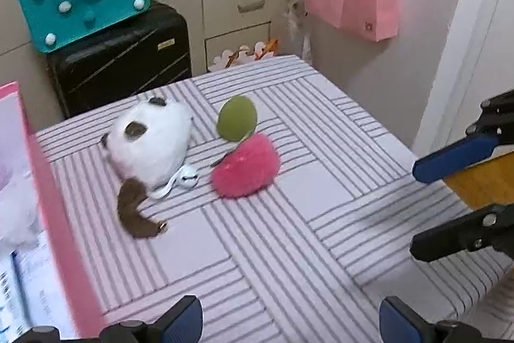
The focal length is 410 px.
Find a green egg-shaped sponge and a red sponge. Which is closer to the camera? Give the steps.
Green egg-shaped sponge: pixel (238, 115), depth ≈ 38.6 cm
Red sponge: pixel (250, 167), depth ≈ 34.2 cm
Comparison: 34.2 < 38.6
Answer: red sponge
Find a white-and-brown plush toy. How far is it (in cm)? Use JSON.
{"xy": [148, 140], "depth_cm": 32.2}
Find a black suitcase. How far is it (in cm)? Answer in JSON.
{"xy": [139, 54], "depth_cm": 86.1}
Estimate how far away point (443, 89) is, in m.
0.960
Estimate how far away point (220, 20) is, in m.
1.184
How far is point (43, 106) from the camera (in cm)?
98.9
